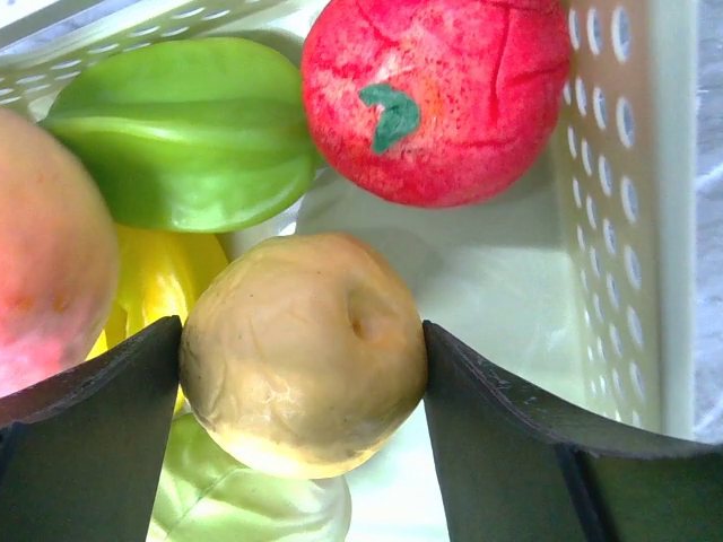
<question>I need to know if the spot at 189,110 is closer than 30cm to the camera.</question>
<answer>Yes</answer>
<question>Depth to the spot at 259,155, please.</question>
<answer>13.8cm</answer>
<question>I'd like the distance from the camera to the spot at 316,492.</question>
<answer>15.3cm</answer>
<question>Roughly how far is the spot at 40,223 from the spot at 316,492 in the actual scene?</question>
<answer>11.1cm</answer>
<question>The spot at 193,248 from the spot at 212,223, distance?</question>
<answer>2.3cm</answer>
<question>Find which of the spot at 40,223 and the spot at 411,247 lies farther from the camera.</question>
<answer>The spot at 411,247</answer>
